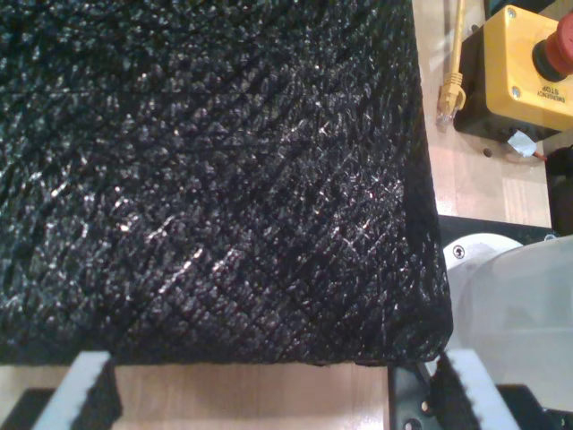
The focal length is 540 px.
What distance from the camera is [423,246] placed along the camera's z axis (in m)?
0.254

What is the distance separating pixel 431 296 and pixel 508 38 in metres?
0.198

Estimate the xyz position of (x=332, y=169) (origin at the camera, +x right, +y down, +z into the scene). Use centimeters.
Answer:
(2.0, -2.2, 24.1)

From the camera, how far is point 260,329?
0.699ft

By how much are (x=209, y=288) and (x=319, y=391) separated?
0.141 m

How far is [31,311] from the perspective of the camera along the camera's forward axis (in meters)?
0.186

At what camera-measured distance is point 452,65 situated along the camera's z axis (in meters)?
0.386

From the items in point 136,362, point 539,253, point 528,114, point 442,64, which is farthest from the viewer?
point 442,64

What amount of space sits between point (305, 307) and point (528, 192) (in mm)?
259

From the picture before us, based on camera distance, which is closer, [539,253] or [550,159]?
[539,253]

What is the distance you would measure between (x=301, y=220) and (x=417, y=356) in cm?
7.9

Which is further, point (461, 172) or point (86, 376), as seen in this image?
point (461, 172)

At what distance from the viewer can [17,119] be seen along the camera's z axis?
0.199 metres

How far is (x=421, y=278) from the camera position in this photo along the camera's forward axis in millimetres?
249

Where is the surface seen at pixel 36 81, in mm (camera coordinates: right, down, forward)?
(-94, -51, 206)

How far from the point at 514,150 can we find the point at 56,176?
33.3 centimetres

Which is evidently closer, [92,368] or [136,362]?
[92,368]

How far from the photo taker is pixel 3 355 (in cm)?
18.6

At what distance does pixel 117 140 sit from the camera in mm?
209

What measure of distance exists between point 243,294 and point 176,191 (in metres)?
0.047

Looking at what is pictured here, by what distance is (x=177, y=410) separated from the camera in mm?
288

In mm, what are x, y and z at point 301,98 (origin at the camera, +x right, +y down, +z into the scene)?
(6, -55, 248)

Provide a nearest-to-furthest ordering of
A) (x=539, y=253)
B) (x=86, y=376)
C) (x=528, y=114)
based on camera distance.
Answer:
(x=86, y=376) < (x=539, y=253) < (x=528, y=114)
